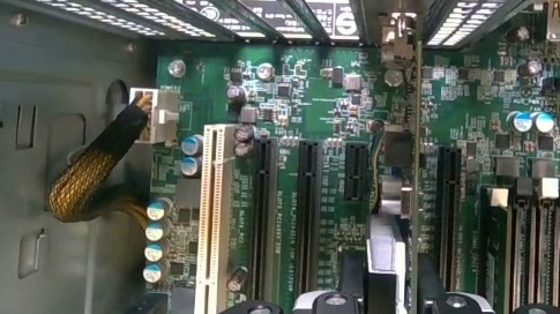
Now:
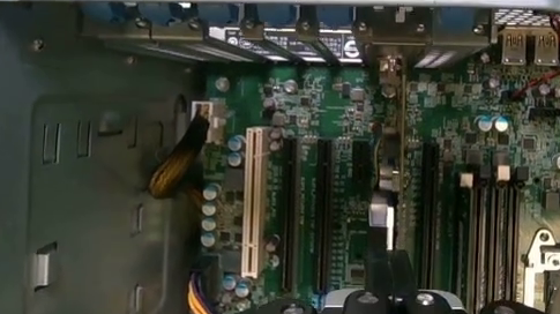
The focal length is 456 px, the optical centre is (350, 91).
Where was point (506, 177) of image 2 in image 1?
[553, 193]
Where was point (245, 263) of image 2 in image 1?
[199, 307]
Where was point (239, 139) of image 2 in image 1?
[196, 139]
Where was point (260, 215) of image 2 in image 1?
[221, 241]
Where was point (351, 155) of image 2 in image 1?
[344, 162]
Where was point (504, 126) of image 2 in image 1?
[547, 125]
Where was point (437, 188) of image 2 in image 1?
[457, 208]
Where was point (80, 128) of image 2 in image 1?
out of view
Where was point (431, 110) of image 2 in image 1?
[449, 103]
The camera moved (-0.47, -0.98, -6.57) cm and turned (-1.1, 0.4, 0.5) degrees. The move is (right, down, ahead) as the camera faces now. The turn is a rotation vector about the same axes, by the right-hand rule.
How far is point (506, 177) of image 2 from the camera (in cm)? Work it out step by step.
Match in image 1: (553, 193)
Lens distortion: small
With the camera's turn undone = (553, 193) rotated by (1.1, -0.4, -0.5) degrees = (549, 182)
Shift in x = 549 - 506 = 43 px
Pixels from centre = 549 - 350 = 199 px
Depth = (focal length * move right - pixels from centre * move ahead) / shift = (456 * (-0.47) - 199 * (-6.57)) / 43 = (-214.32 - (-1307.43)) / 43 = 1093.11 / 43 = 25.4 cm
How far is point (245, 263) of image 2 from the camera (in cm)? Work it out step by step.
Match in image 1: (199, 307)
Lens distortion: small
With the camera's turn undone = (199, 307) rotated by (1.1, -0.4, -0.5) degrees = (199, 298)
Shift in x = 199 - 245 = -46 px
Pixels from centre = 199 - 350 = -151 px
Depth = (focal length * move right - pixels from centre * move ahead) / shift = (456 * (-0.47) - (-151) * (-6.57)) / (-46) = (-214.32 - 992.07) / (-46) = -1206.39 / (-46) = 26.2 cm
